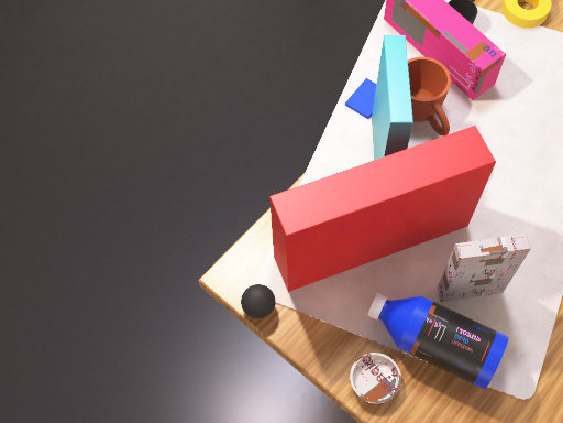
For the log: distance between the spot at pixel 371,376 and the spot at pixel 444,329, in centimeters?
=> 11.1
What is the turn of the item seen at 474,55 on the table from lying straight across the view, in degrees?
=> 51
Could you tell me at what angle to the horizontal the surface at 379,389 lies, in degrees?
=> 0
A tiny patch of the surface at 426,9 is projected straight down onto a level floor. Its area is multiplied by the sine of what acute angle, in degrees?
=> 89
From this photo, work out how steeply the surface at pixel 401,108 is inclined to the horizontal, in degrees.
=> 0
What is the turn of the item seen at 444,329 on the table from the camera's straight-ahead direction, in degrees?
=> 60
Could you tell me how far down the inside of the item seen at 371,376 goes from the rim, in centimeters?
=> 1.3
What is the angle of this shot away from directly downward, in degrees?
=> 26
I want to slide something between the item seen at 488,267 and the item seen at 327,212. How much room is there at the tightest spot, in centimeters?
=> 6.3
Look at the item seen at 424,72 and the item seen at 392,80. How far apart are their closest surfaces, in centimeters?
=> 1.0
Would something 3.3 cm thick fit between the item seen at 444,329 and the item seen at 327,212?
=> Yes.
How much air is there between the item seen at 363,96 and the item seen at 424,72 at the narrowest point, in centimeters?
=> 1.1
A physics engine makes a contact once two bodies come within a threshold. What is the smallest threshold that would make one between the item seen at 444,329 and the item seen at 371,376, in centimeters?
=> 1.5
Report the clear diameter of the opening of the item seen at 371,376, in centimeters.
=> 5.5
